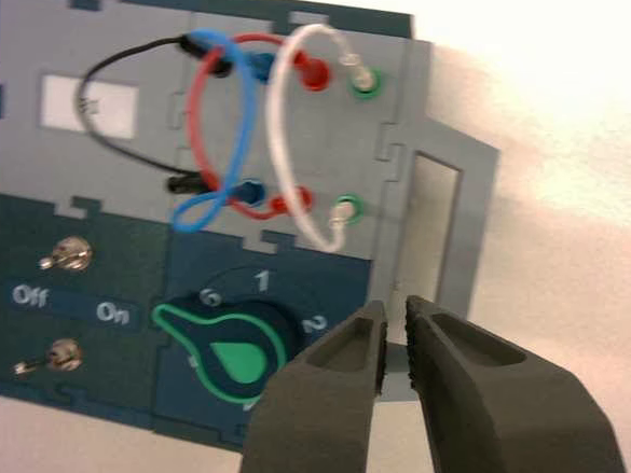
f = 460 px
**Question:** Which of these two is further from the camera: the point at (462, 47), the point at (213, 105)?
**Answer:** The point at (462, 47)

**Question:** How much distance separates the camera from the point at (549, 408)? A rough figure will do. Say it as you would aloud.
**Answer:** Seven centimetres

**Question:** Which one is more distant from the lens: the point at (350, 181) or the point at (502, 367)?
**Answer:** The point at (350, 181)

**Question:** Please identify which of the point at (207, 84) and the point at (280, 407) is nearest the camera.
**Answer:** The point at (280, 407)

